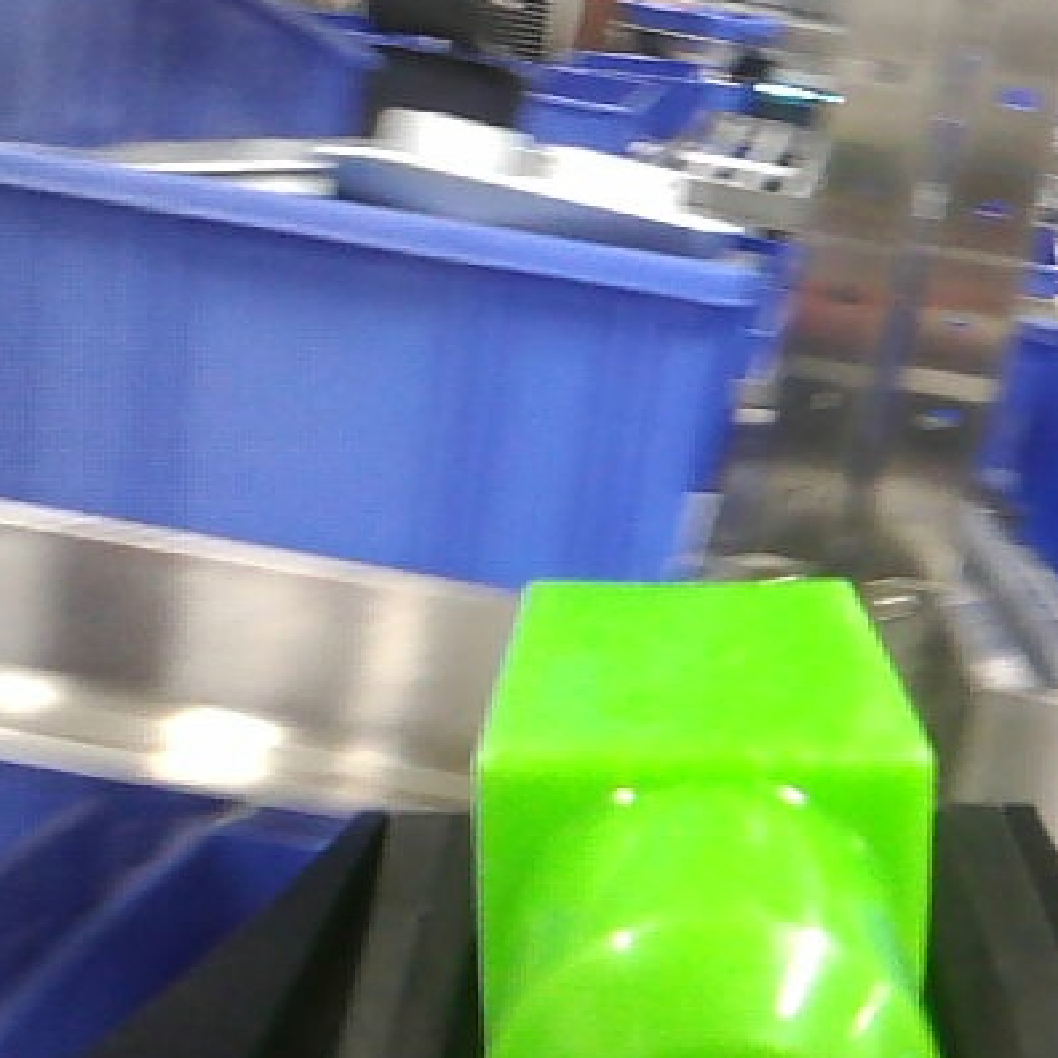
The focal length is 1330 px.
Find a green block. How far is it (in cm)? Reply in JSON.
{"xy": [703, 714], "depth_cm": 9.8}
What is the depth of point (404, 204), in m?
0.623
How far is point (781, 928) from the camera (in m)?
0.084
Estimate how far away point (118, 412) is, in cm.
55.5
